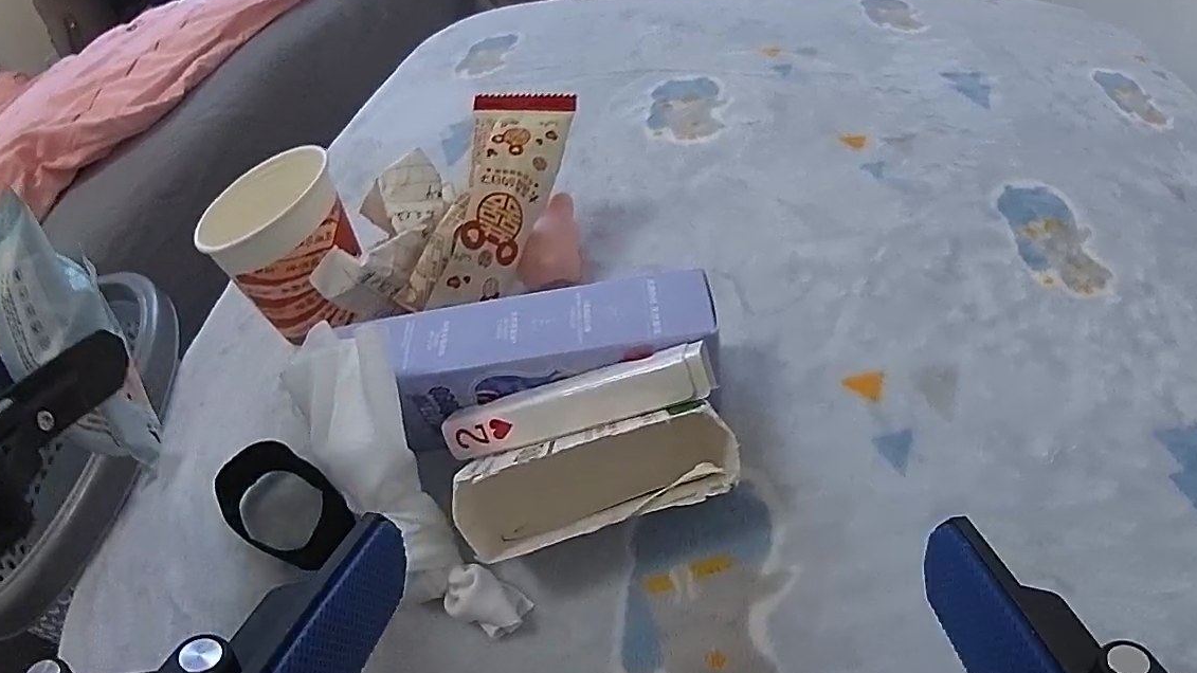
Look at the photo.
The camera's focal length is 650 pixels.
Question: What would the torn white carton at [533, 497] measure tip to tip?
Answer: 87mm

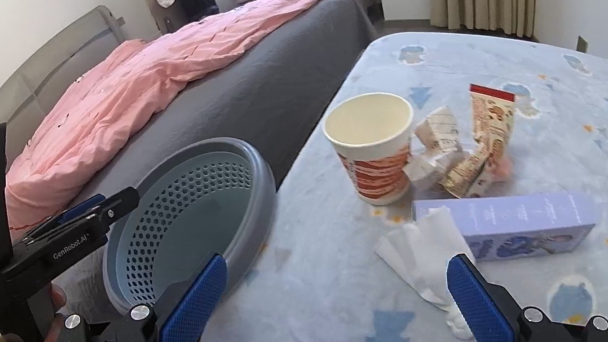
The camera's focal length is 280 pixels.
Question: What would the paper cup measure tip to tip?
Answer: 95mm

